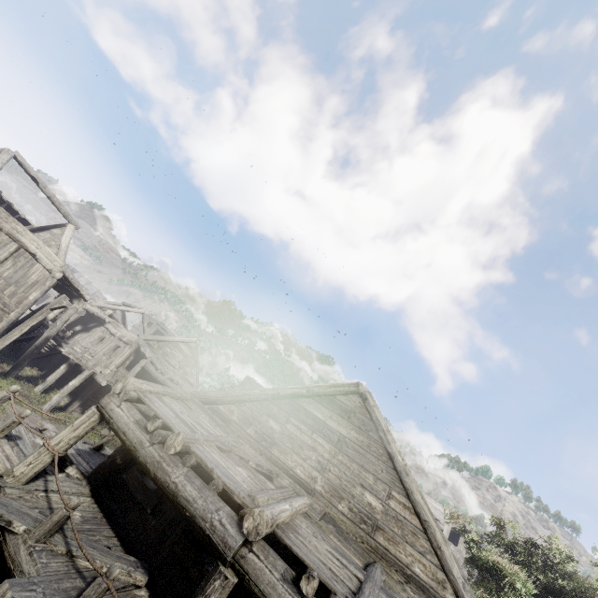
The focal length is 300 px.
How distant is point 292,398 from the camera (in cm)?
861

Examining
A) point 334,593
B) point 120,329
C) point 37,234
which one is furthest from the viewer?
point 120,329

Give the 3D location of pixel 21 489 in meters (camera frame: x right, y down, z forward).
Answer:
(-5.55, 3.80, 5.97)

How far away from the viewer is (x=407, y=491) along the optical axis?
663 centimetres

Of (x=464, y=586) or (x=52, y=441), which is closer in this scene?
(x=464, y=586)

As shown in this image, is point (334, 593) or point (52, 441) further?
point (52, 441)

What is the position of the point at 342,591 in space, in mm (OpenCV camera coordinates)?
(651, 4389, 4480)

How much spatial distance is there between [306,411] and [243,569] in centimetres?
403

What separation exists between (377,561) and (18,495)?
716 centimetres

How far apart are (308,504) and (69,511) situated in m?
4.55

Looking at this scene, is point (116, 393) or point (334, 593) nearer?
point (334, 593)

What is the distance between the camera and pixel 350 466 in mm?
7219

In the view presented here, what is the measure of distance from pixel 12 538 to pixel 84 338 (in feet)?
72.1

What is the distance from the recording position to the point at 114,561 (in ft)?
18.9

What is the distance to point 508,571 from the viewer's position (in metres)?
12.0

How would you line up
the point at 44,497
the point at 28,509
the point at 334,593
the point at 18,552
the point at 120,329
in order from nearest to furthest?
the point at 334,593 → the point at 18,552 → the point at 28,509 → the point at 44,497 → the point at 120,329

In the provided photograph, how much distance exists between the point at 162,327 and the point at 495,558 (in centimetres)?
4398

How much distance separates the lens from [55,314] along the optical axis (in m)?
23.1

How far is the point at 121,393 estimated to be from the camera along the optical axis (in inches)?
272

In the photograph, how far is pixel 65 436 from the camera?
639cm

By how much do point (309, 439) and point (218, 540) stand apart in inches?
138

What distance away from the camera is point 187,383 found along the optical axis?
26125 mm

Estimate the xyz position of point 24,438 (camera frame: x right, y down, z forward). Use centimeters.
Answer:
(-718, 366, 782)
